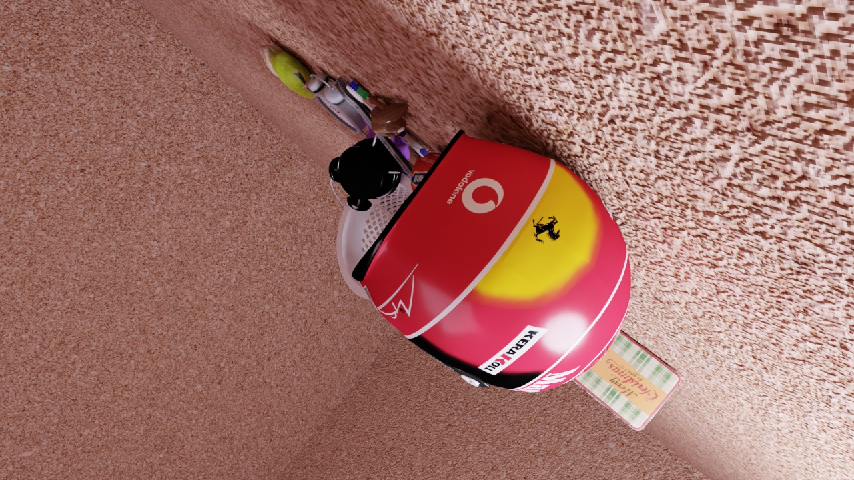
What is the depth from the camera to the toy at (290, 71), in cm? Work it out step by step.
Edge pixels: (261, 46), (314, 96)
Actual size across the line of sight ≈ 11.9 cm
Apparent size = √((314 − 261)² + (96 − 46)²) = 73 px
Focal length ≈ 610 px
Distance from the camera = focal length × actual size / apparent size = 610 × 11.9 / 73 = 99.4 cm
